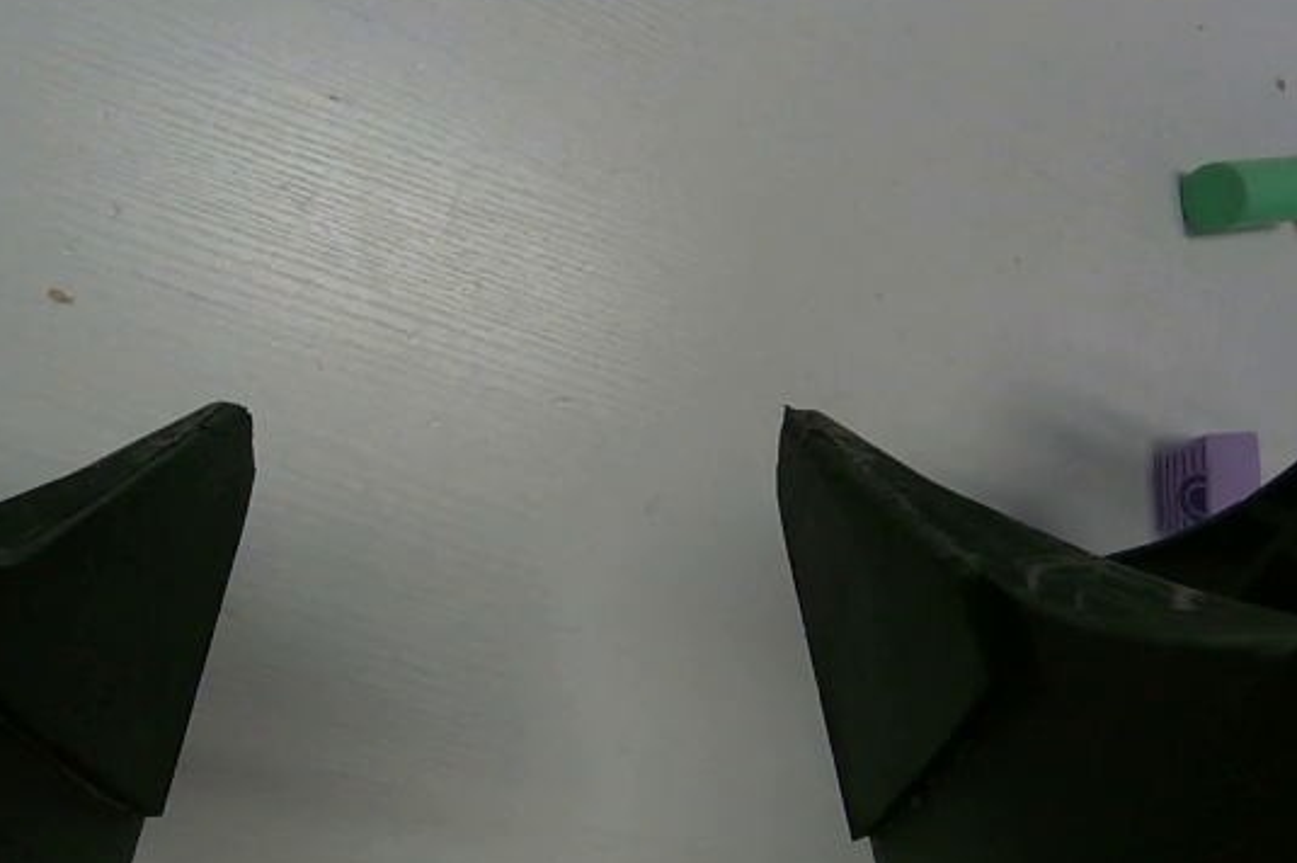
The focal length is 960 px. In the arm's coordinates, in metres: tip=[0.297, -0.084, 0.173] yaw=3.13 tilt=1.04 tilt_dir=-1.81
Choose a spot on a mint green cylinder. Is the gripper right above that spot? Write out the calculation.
Mint green cylinder: at (1237, 192)
Where the gripper would land: (344, 429)
Offset right in the image: about 0.367 m
Offset up in the image: about 0.101 m
Image right, in the arm's axes = (cos(yaw), sin(yaw)) = (cos(3.13), sin(3.13)) = (-1.000, 0.012)
Image up, in the arm's axes = (-sin(yaw), cos(yaw)) = (-0.012, -1.000)
Move = offset right * image right + offset up * image up = 0.367 * (-1.000, 0.012) + 0.101 * (-0.012, -1.000) = (-0.368, -0.097) m
New position = tip + move = (0.297, -0.084) + (-0.368, -0.097) = (-0.071, -0.181) m
Length of the move = sqrt((-0.368)^2 + (-0.097)^2) = 0.381 m
Lined up (within 0.02 m)? 0.381 >= 0.02, so no
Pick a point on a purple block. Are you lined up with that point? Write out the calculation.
Purple block: at (1206, 476)
Where the gripper would land: (344, 429)
Offset right in the image: about 0.342 m
Offset up in the image: about -0.018 m
Image right, in the arm's axes = (cos(yaw), sin(yaw)) = (cos(3.13), sin(3.13)) = (-1.000, 0.012)
Image up, in the arm's axes = (-sin(yaw), cos(yaw)) = (-0.012, -1.000)
Move = offset right * image right + offset up * image up = 0.342 * (-1.000, 0.012) + (-0.018) * (-0.012, -1.000) = (-0.342, 0.022) m
New position = tip + move = (0.297, -0.084) + (-0.342, 0.022) = (-0.045, -0.062) m
Length of the move = sqrt((-0.342)^2 + 0.022^2) = 0.343 m
Lined up (within 0.02 m)? 0.343 >= 0.02, so no
